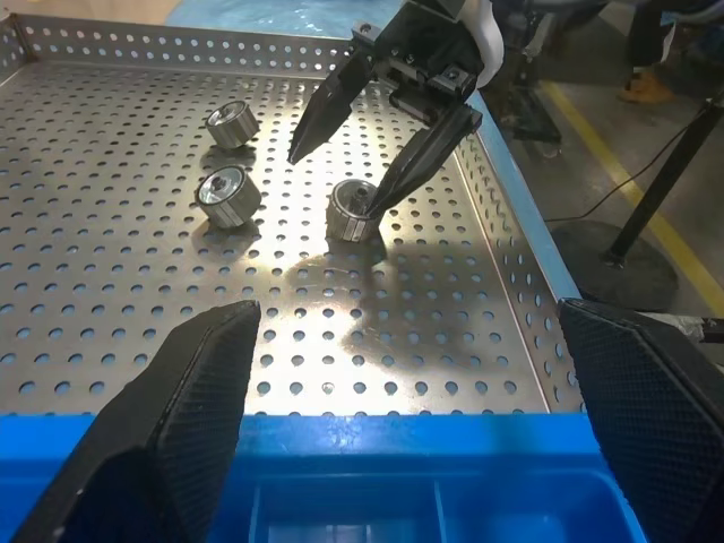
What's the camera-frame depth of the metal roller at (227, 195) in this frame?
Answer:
10.3 inches
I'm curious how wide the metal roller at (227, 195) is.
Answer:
1.3 inches
